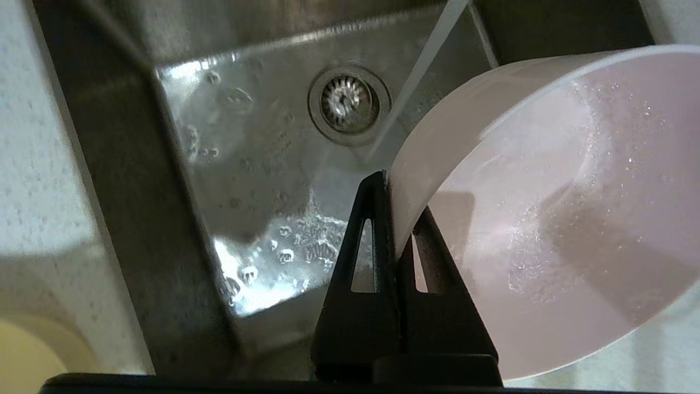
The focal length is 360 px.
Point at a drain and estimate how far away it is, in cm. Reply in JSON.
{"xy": [348, 94], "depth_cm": 50.1}
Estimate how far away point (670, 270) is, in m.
0.143
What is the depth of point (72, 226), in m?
0.231
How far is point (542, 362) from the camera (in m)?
0.156
